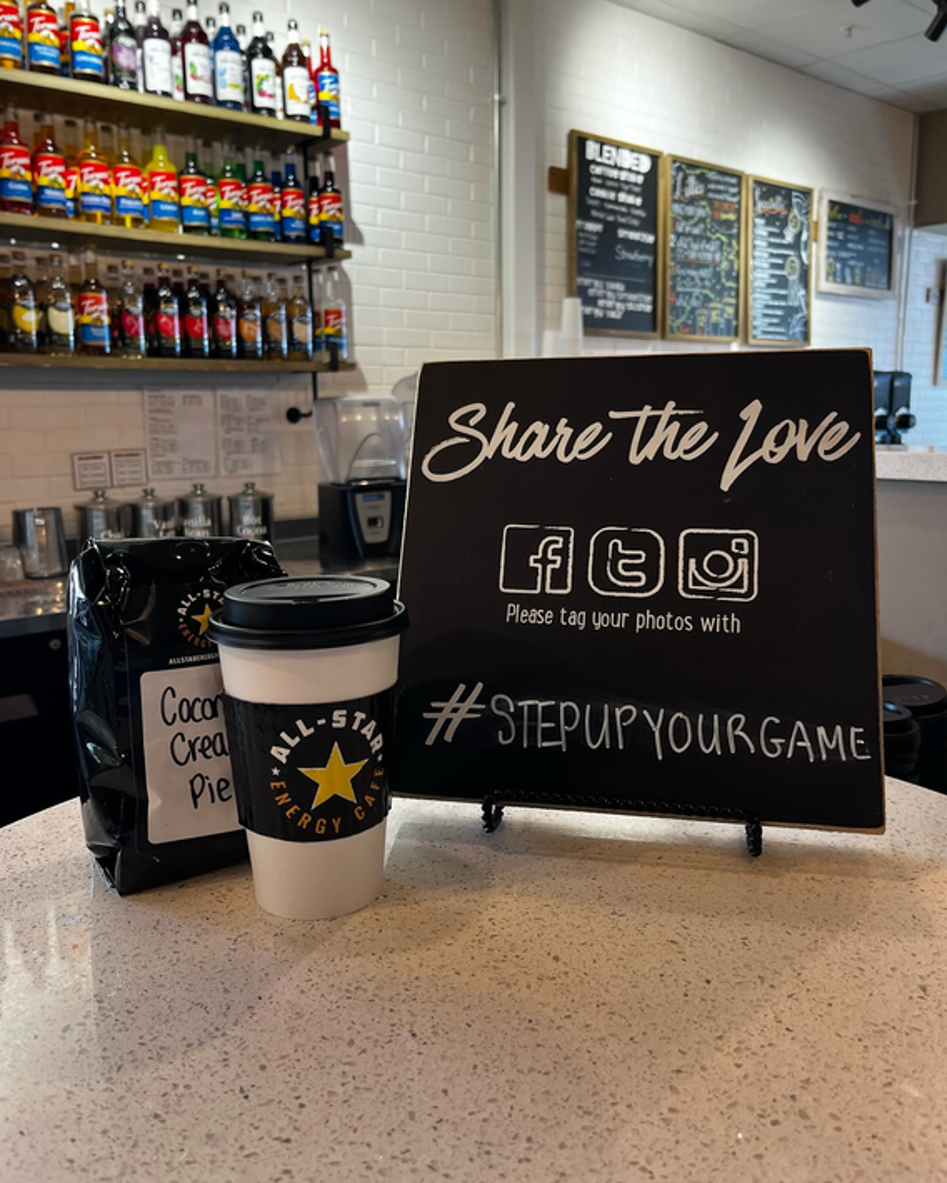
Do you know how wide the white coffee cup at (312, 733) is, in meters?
0.081 m

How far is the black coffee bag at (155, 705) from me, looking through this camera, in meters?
Around 0.758 m.

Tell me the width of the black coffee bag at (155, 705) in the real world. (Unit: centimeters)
About 8.0 cm across.

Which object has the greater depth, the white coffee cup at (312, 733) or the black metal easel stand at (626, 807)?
Looks like the black metal easel stand.

